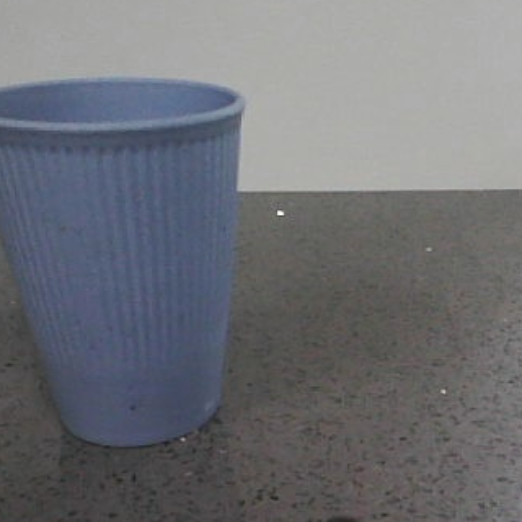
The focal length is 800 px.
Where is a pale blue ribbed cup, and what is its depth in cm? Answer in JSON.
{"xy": [111, 260], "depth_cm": 22.6}
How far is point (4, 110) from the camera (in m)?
0.250
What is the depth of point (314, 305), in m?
0.379
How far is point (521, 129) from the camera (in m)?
0.529
